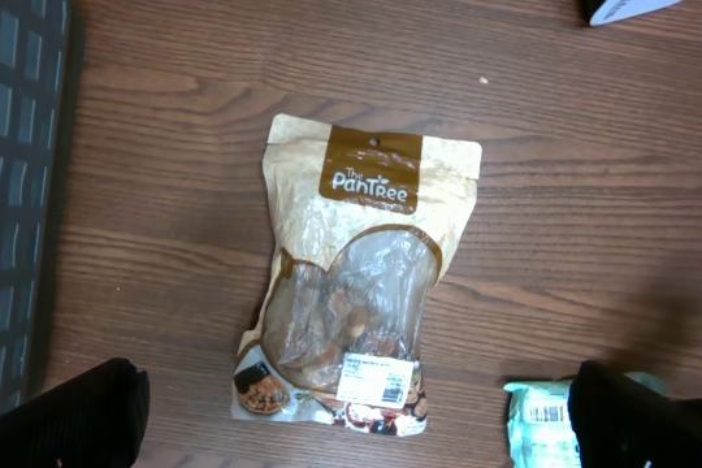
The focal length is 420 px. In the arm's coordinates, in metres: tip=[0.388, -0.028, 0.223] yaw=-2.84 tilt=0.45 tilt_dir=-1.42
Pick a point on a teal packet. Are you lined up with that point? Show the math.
Teal packet: pixel (541, 434)
Spot straight below the gripper: (324, 281)
Gap right in the image ≈ 0.163 m
Gap up in the image ≈ -0.117 m
Image right, in the arm's axes = (cos(yaw), sin(yaw)) = (cos(-2.84), sin(-2.84)) = (-0.955, -0.297)
Image up, in the arm's axes = (-sin(yaw), cos(yaw)) = (0.297, -0.955)
Move = gap right × image right + gap up × image up = 0.163 × (-0.955, -0.297) + (-0.117) × (0.297, -0.955) = (-0.190, 0.063) m
Target = tip + move = (0.388, -0.028) + (-0.190, 0.063) = (0.198, 0.035) m
Distance to move = √((-0.190)² + 0.063²) = 0.200 m
Lined up (within 0.02 m)? 0.200 ≥ 0.02, so no
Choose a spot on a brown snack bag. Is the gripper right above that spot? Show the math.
Brown snack bag: pixel (373, 190)
Spot straight below the gripper: (324, 281)
Gap right in the image ≈ 0.034 m
Gap up in the image ≈ 0.064 m
Image right, in the arm's axes = (cos(yaw), sin(yaw)) = (cos(-2.84), sin(-2.84)) = (-0.955, -0.297)
Image up, in the arm's axes = (-sin(yaw), cos(yaw)) = (0.297, -0.955)
Move = gap right × image right + gap up × image up = 0.034 × (-0.955, -0.297) + 0.064 × (0.297, -0.955) = (-0.013, -0.071) m
Target = tip + move = (0.388, -0.028) + (-0.013, -0.071) = (0.375, -0.099) m
Distance to move = √((-0.013)² + (-0.071)²) = 0.072 m
Lined up (within 0.02 m)? 0.072 ≥ 0.02, so no
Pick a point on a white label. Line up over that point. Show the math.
White label: pixel (376, 377)
Spot straight below the gripper: (324, 281)
Gap right in the image ≈ 0.036 m
Gap up in the image ≈ -0.067 m
Image right, in the arm's axes = (cos(yaw), sin(yaw)) = (cos(-2.84), sin(-2.84)) = (-0.955, -0.297)
Image up, in the arm's axes = (-sin(yaw), cos(yaw)) = (0.297, -0.955)
Move = gap right × image right + gap up × image up = 0.036 × (-0.955, -0.297) + (-0.067) × (0.297, -0.955) = (-0.054, 0.053) m
Target = tip + move = (0.388, -0.028) + (-0.054, 0.053) = (0.334, 0.025) m
Distance to move = √((-0.054)² + 0.053²) = 0.076 m
Lined up already (within 0.02 m)? 0.076 ≥ 0.02, so no
